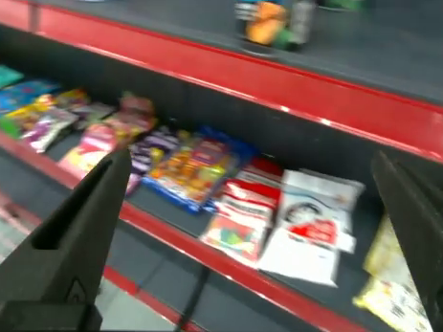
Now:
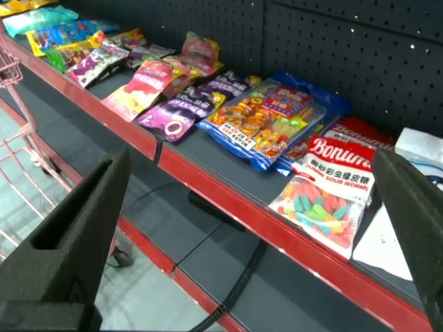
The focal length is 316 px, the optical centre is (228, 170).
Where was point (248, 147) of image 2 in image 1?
[182, 195]
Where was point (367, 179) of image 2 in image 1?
[264, 211]
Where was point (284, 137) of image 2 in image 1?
[208, 183]
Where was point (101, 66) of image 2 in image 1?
[53, 132]
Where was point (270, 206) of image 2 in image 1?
[199, 237]
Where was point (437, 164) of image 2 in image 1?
[310, 193]
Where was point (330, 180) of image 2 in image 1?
[240, 214]
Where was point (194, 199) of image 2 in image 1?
hidden
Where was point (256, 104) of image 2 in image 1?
[186, 157]
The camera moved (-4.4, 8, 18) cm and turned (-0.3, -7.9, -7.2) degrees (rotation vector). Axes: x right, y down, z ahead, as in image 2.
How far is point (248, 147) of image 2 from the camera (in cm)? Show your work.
Match in image 1: (182, 195)
Lens distortion: small
Corrected for the turn = (182, 195) rotated by (0.3, 7.9, 7.2) degrees = (223, 190)
Parallax in y = 190 − 147 = 43 px
Pixels from centre = 190 − 170 = 20 px
Depth = (focal length × move down − pixels from centre × move ahead) ÷ parallax = (316 × 8 − 20 × 18) ÷ 43 = (2528 − 360) ÷ 43 = 2168 ÷ 43 = 50.4 cm
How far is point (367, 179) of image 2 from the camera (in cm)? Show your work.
Match in image 1: (264, 211)
Lens distortion: small
Corrected for the turn = (264, 211) rotated by (0.3, 7.9, 7.2) degrees = (303, 217)
Parallax in x = 303 − 367 = -64 px
Pixels from centre = 303 − 228 = 75 px
Depth = (focal length × move right − pixels from centre × move ahead) ÷ parallax = (316 × (-4.4) − 75 × 18) ÷ (-64) = (-1390.4 − 1350) ÷ (-64) = -2740.4 ÷ (-64) = 42.8 cm
